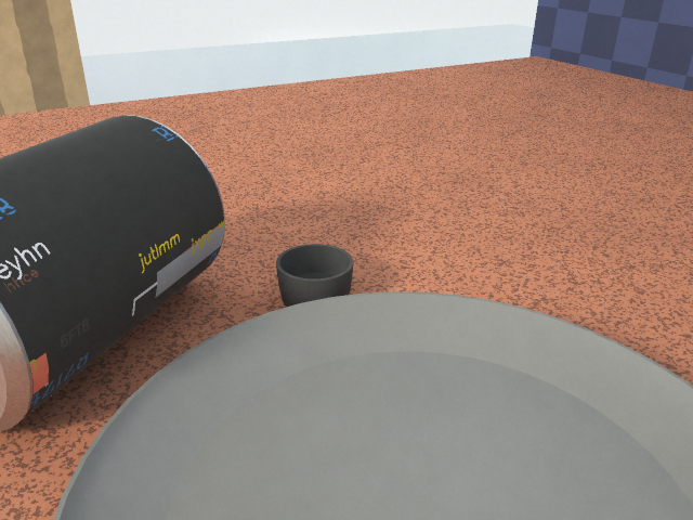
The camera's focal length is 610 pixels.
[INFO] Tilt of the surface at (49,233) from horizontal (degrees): 46 deg
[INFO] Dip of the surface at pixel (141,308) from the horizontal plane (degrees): 68 deg
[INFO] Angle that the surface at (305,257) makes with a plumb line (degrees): 4 deg
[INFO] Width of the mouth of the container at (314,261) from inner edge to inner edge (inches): 1.2 inches
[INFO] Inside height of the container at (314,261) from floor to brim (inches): 0.5 inches
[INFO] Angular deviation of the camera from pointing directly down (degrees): 62 deg
